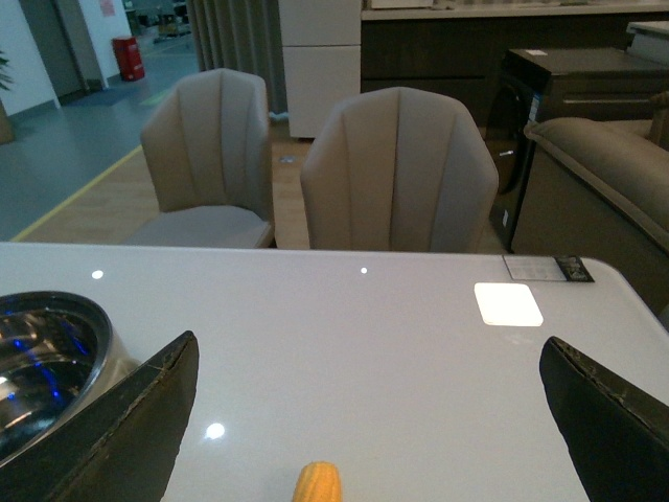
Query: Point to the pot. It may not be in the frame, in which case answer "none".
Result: (x=47, y=356)
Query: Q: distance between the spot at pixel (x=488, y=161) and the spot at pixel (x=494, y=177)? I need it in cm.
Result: About 4.0 cm.
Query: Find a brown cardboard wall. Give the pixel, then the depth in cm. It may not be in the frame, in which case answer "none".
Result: none
